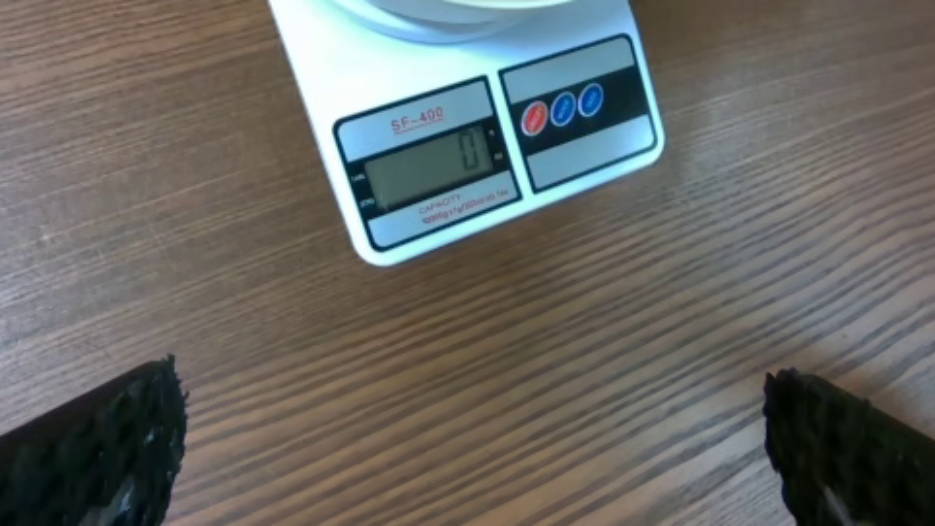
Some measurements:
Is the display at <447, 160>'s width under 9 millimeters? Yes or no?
no

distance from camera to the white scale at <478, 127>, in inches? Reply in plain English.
The estimated depth of the white scale at <478, 127> from the camera is 10.4 inches.

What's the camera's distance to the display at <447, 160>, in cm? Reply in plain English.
The display at <447, 160> lies at roughly 26.0 centimeters from the camera.

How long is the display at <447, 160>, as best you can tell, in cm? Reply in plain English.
At its longest, the display at <447, 160> measures roughly 5.2 centimeters.

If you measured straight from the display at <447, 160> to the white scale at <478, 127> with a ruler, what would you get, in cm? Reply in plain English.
Straight-line distance, the display at <447, 160> to the white scale at <478, 127>: 1.9 centimeters.

